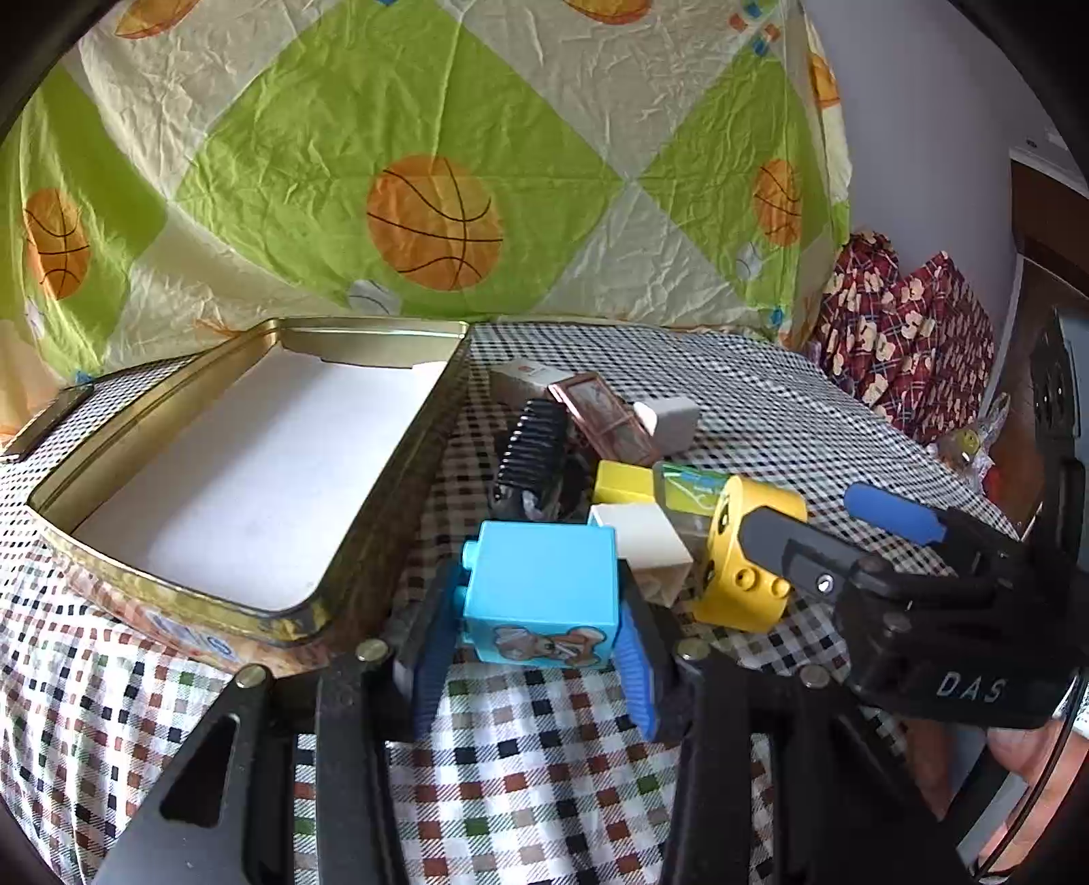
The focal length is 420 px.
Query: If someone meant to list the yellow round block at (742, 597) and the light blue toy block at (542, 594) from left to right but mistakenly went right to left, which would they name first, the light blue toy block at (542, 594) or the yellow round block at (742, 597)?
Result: the yellow round block
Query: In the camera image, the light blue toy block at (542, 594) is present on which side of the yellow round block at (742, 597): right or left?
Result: left
